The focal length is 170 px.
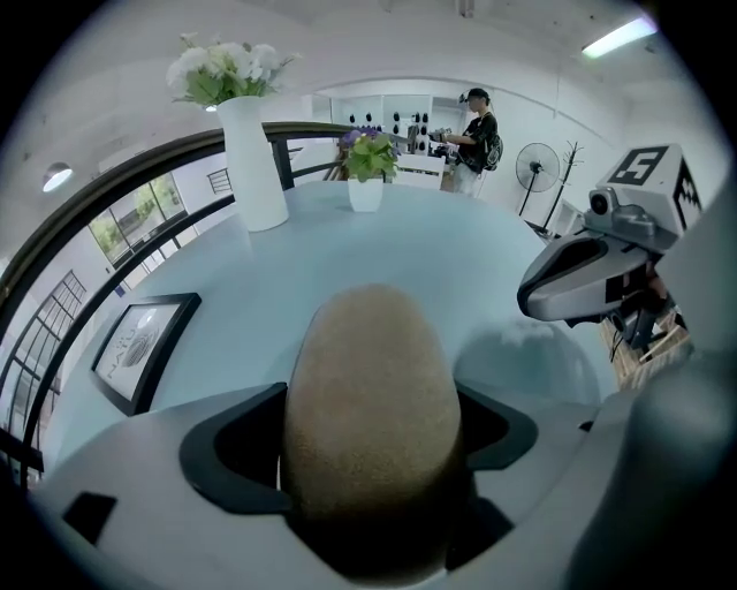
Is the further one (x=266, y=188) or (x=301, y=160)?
(x=301, y=160)

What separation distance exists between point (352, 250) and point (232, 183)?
10.25 inches

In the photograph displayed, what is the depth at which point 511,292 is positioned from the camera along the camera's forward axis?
0.18 m

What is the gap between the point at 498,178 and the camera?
2463mm

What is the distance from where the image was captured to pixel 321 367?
0.07 m

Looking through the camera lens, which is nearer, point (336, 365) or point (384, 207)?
point (336, 365)

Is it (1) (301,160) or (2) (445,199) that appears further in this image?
(1) (301,160)

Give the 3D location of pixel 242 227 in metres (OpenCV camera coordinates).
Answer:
(-0.272, -0.149, 0.314)

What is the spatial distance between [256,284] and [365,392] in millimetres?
190

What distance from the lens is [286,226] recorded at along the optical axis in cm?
30.0

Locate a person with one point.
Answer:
(475,125)

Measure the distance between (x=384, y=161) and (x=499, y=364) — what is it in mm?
336

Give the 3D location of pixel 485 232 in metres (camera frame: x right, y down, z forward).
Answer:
(0.232, -0.127, 0.296)

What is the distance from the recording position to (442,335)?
0.462 feet

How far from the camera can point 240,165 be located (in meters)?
0.21

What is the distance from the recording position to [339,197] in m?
0.43

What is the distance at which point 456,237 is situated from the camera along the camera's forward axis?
0.879ft

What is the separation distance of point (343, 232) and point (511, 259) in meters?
0.28
